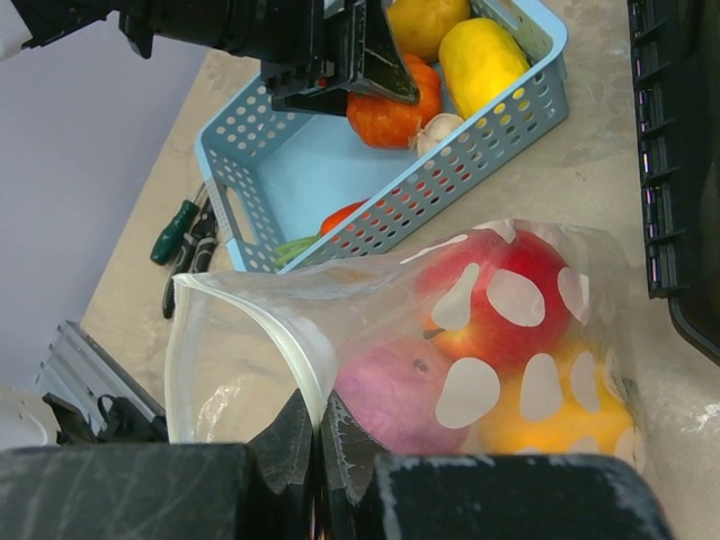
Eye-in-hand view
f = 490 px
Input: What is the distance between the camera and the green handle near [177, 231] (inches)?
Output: About 22.7 inches.
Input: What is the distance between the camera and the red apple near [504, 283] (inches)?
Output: About 8.0 inches.
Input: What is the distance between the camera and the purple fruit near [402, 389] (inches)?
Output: About 6.2 inches.
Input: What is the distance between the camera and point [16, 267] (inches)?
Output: About 23.9 inches.
